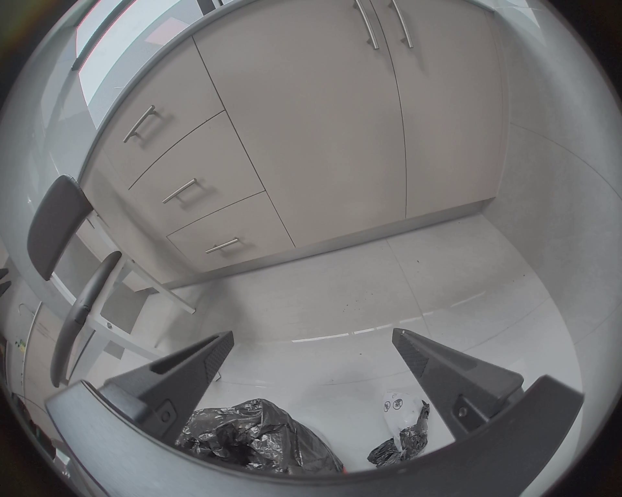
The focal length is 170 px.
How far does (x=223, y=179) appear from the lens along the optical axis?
0.38 m

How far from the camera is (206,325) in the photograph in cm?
59.0

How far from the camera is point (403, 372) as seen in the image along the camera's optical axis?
0.31m

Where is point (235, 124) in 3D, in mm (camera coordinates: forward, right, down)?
(296, -163, -270)

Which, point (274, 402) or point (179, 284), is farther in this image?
point (179, 284)

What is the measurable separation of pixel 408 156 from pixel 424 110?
0.376 ft

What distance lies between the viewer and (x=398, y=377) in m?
0.31

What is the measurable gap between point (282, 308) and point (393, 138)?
581 millimetres

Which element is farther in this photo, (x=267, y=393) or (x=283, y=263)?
(x=283, y=263)

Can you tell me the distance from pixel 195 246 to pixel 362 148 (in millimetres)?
619

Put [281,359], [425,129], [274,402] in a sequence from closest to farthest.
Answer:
[425,129], [274,402], [281,359]

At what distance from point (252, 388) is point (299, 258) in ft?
1.60

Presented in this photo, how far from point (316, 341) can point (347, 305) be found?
0.14 metres

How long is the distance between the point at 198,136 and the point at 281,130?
0.20 metres

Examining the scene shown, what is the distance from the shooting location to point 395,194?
1.347ft

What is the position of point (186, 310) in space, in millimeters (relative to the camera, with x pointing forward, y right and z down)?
(682, -608, 305)

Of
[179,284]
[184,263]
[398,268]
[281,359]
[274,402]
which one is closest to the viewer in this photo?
[274,402]

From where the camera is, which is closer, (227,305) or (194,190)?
(194,190)

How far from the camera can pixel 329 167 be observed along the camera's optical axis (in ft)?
1.20

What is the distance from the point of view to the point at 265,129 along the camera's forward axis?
12.13 inches

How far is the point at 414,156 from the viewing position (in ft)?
1.10

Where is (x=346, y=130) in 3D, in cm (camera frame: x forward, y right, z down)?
(30.9, 7.8, -25.1)

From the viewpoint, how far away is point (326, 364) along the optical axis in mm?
385
